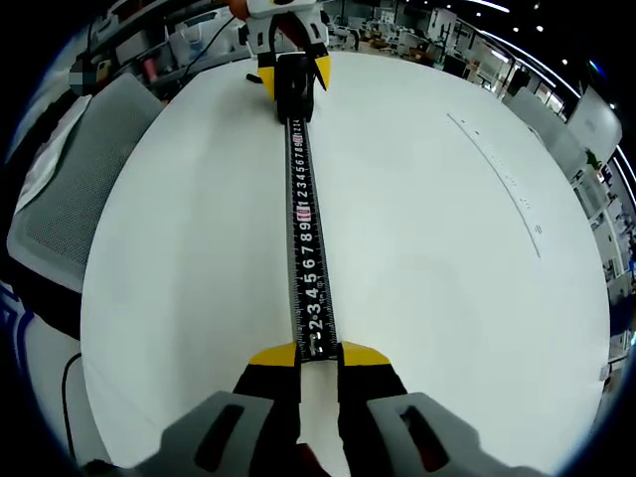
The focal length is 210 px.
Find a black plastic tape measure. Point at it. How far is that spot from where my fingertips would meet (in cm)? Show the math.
Where the fingertips would meet: pixel (328, 341), depth: about 12.5 cm
Black plastic tape measure: pixel (316, 340), depth: about 11.4 cm
Forward = object depth - fingertip depth = 11.4 - 12.5 = -1.1 cm
Right of the fingertips: about -0.7 cm
Down from the fingertips: about -0.6 cm
Distance = sqrt(forward^2 + right^2 + down^2) = sqrt((-1.1)^2 + (-0.7)^2 + (-0.6)^2) = 1.4 cm
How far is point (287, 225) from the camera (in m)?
0.157
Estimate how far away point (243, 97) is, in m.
0.276
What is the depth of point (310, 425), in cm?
10.2
